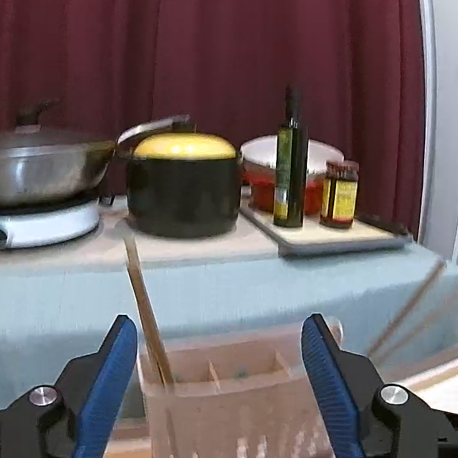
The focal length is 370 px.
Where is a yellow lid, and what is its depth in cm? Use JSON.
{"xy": [184, 147], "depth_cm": 61.4}
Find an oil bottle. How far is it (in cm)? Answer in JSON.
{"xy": [291, 161], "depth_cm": 65.5}
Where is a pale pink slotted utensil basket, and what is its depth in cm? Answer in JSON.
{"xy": [232, 421], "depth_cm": 26.4}
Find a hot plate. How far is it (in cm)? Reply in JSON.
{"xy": [48, 226], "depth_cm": 53.9}
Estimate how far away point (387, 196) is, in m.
0.981
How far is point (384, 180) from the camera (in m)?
0.970
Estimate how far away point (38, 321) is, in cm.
45.4
